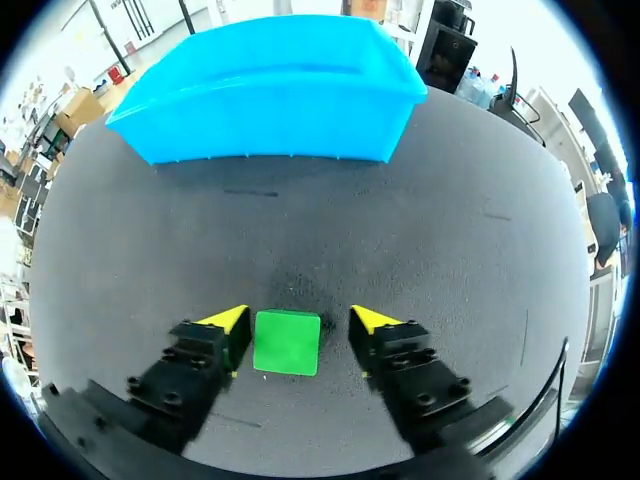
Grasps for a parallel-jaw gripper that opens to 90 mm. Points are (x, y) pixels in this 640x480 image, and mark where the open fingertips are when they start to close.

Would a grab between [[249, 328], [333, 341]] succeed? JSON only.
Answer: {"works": true}

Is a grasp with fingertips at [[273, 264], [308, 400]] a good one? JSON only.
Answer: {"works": true}

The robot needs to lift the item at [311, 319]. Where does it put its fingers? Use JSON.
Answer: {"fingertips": [[246, 331], [337, 339]]}

